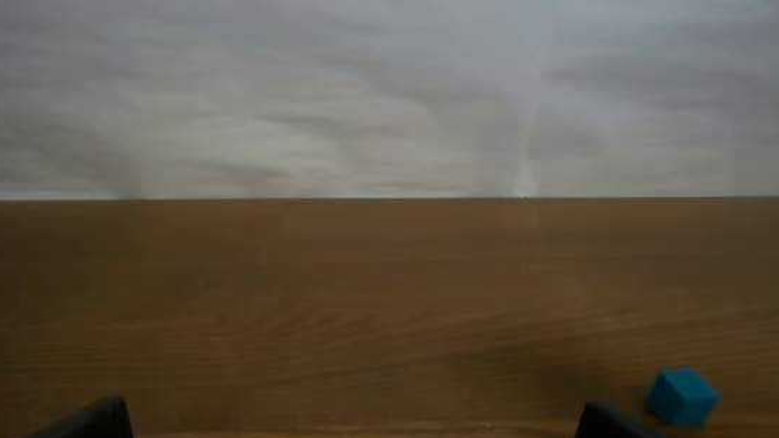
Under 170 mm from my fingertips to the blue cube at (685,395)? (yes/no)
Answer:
No
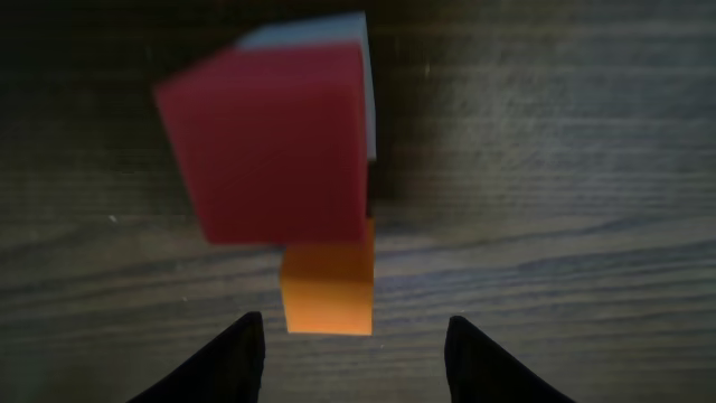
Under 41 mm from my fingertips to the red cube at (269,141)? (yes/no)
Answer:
No
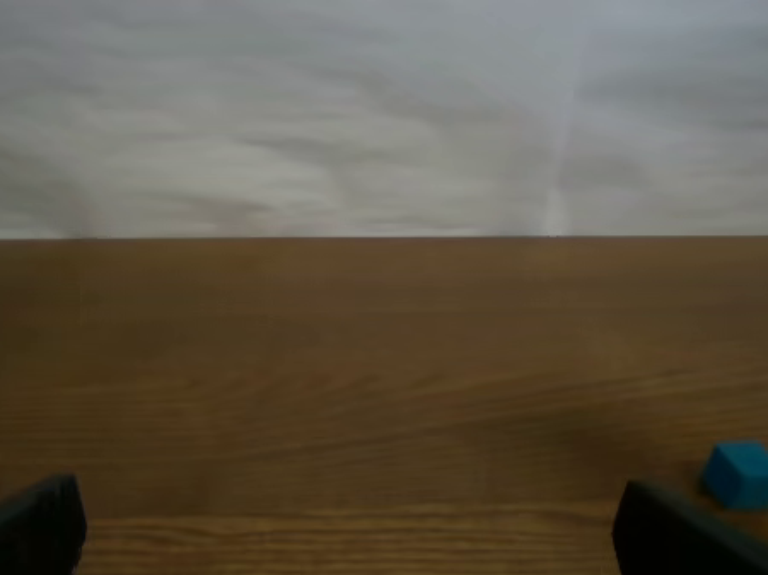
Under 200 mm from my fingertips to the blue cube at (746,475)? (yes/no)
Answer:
No
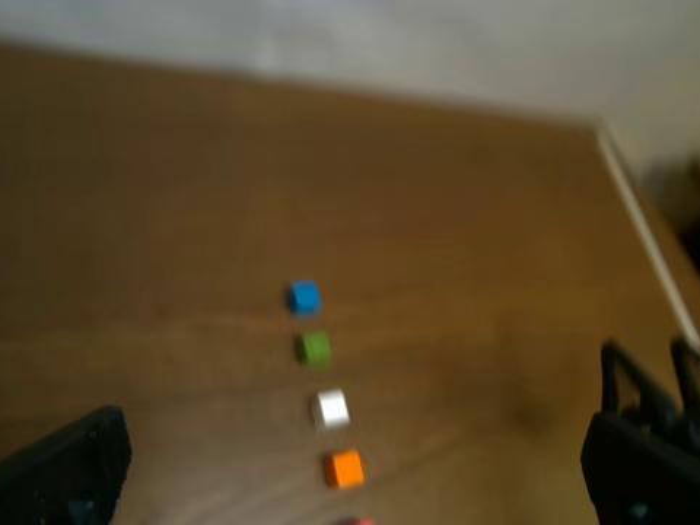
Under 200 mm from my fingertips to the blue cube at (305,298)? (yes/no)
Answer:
No
